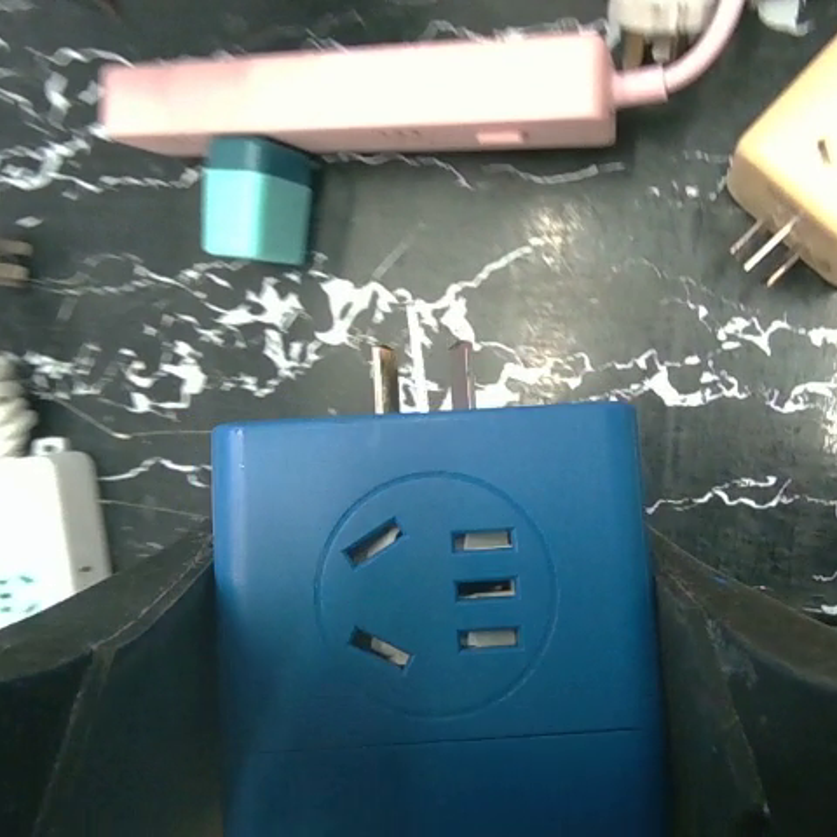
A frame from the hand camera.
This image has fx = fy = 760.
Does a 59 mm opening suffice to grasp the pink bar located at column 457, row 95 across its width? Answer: Yes
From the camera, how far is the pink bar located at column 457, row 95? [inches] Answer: Approximately 10.0 in.
